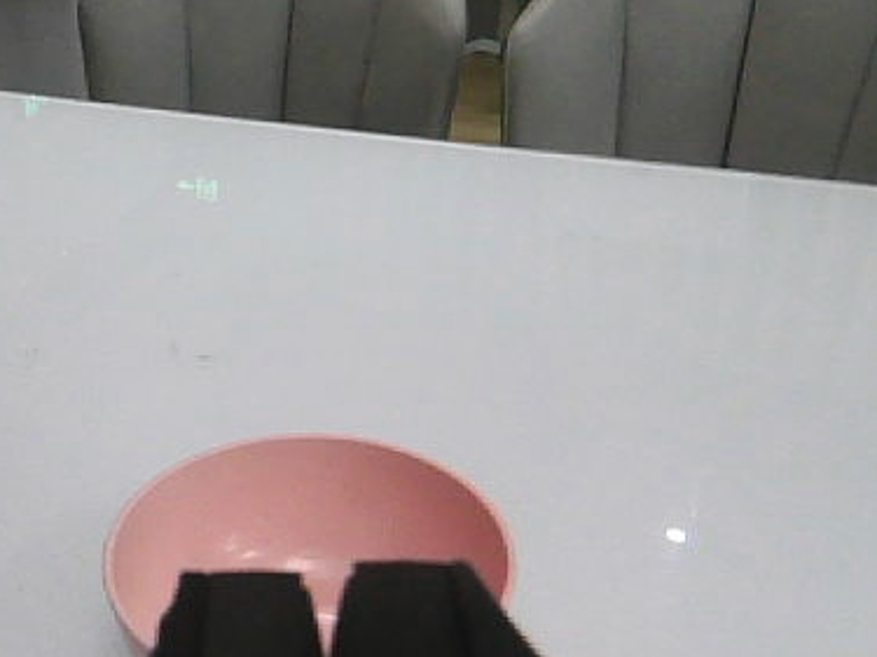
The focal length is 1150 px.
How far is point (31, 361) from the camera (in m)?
0.610
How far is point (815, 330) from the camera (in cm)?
64.3
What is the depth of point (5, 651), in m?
0.420
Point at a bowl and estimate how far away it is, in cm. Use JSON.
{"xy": [298, 506], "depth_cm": 44.0}
